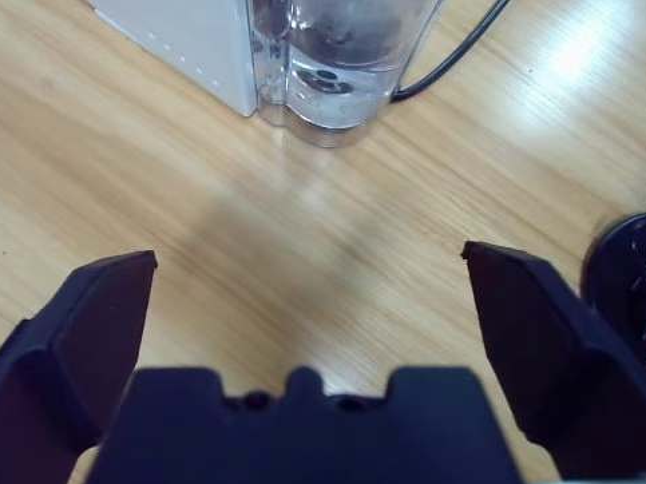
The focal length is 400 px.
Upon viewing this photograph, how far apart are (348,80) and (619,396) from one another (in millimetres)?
171

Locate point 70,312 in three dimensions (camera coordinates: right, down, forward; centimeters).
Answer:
(-4.9, 1.3, 7.3)

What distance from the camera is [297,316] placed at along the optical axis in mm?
235

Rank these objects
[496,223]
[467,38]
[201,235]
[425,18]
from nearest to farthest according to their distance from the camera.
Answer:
[425,18] < [201,235] < [496,223] < [467,38]

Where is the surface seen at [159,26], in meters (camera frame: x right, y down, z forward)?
(-0.090, -0.119, 0.224)

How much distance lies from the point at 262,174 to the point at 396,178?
0.280ft

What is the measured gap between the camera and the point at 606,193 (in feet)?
0.903

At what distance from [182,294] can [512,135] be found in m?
0.237

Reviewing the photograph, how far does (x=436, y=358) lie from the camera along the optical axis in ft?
0.782

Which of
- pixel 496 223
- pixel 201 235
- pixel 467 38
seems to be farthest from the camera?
pixel 467 38

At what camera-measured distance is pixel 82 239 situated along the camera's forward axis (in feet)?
0.757

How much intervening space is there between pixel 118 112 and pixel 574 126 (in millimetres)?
301

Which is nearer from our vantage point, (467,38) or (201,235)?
(201,235)

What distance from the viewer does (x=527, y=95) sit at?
285 mm

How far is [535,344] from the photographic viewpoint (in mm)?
86

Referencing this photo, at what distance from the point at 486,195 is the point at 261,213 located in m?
0.145

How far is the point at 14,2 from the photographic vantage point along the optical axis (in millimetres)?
260

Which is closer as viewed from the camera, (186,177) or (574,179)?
(186,177)

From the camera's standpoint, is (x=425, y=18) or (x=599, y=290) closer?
(x=425, y=18)

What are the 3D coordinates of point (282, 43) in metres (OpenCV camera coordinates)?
(-0.018, -0.090, 0.187)

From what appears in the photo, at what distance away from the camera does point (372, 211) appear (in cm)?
25.5

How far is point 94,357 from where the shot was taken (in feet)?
0.257

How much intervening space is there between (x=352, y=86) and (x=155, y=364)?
184 millimetres
